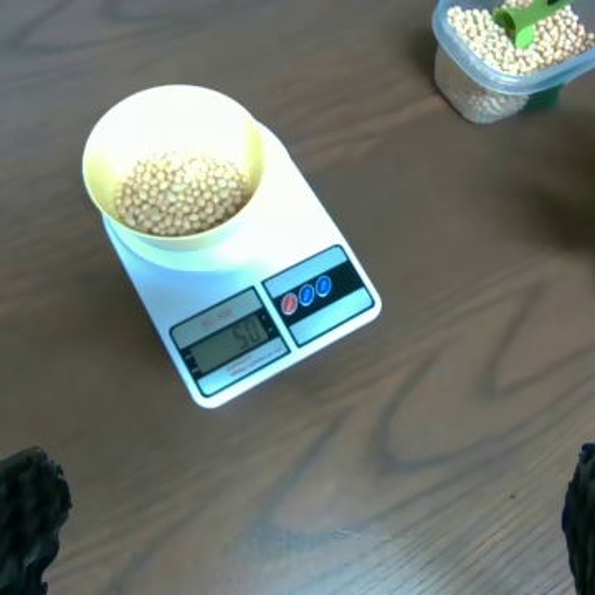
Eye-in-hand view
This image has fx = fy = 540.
How far off is the pale yellow bowl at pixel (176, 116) from the fingertips in each gripper direction (cm)?
left: 10.3, up: 2.1 and forward: 32.5
sideways offset the white scale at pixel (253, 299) vs gripper
In cm, please.
left: 4.8
Looking down the gripper's axis, how far ahead of the tips is the display (cm)?
25.3
